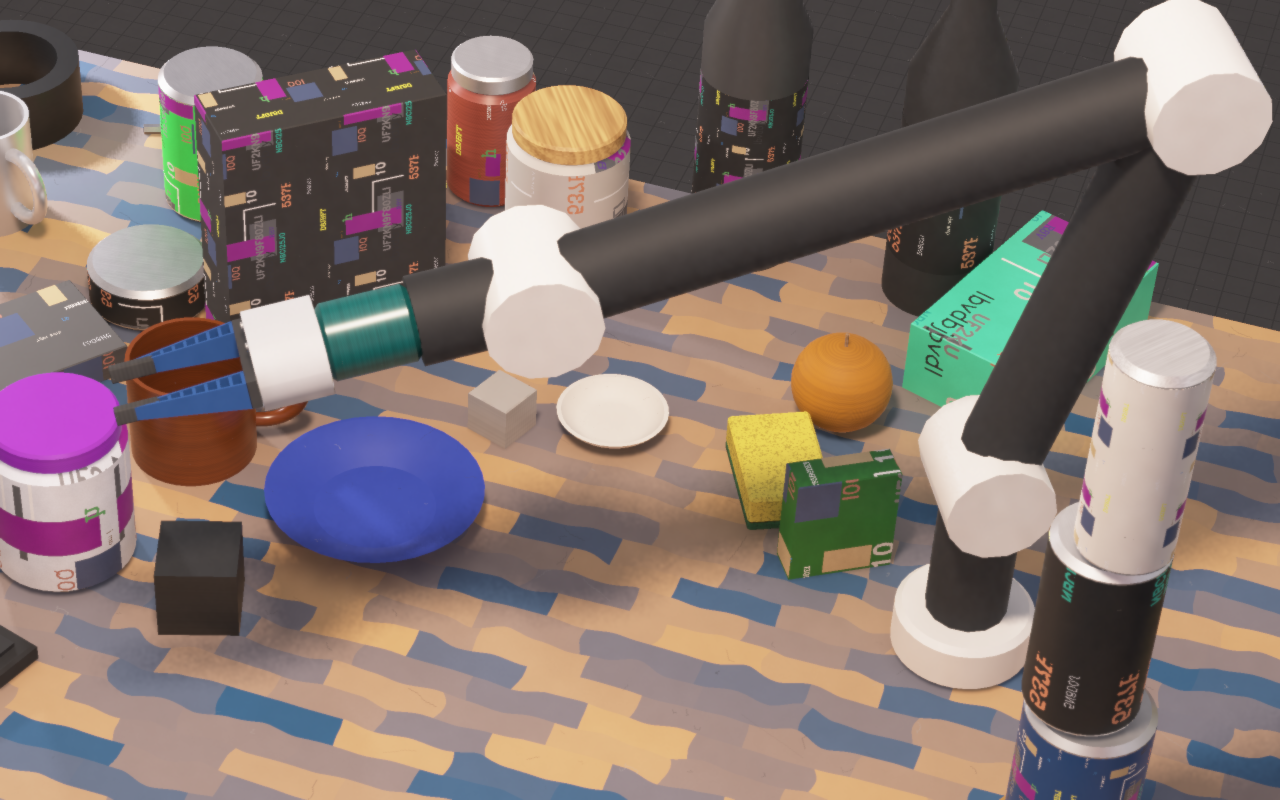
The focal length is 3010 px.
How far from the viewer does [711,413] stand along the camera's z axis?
6.751 ft

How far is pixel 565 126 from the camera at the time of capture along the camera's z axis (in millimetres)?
2096

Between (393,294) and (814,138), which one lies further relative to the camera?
(814,138)

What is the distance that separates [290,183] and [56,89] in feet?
1.161

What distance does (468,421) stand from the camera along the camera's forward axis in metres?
2.028

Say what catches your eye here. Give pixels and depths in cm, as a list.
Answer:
- block [199, 578]: 183.9 cm
- jar [63, 483]: 183.0 cm

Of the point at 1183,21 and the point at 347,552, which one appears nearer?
the point at 1183,21

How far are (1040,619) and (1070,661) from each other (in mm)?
28

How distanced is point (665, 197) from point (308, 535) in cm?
46.2

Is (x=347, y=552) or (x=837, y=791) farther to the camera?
(x=347, y=552)

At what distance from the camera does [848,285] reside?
2.175 meters

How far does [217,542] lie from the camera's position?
1862mm

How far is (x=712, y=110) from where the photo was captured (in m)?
2.105

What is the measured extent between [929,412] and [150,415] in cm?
64.3

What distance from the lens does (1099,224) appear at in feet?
5.499

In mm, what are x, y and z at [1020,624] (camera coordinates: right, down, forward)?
(235, 139, 1863)

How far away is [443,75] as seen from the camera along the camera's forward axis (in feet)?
12.841

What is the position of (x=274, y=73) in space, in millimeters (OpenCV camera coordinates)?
(-473, -422, 3898)
